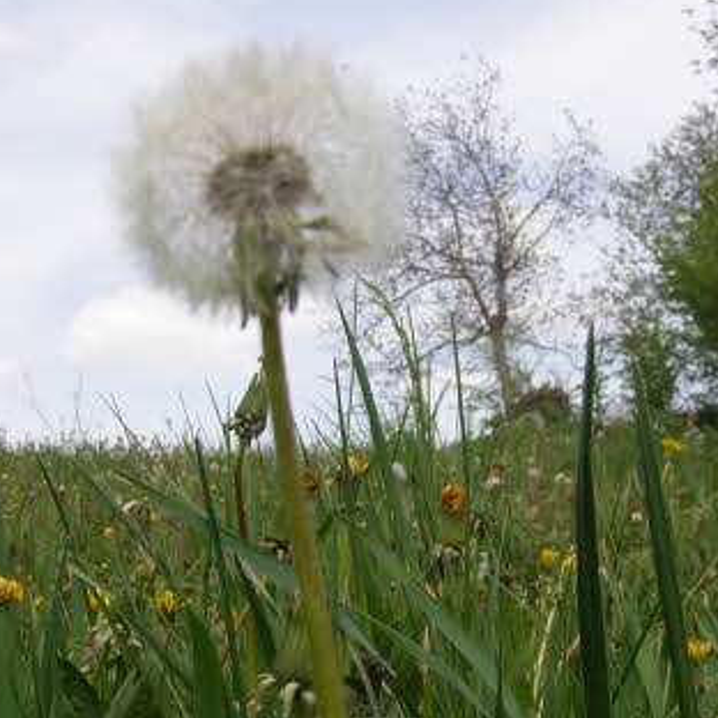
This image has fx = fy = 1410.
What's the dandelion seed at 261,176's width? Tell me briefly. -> Something like 4.3 cm.
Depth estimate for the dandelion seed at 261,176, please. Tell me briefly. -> 23.2 cm, roughly.
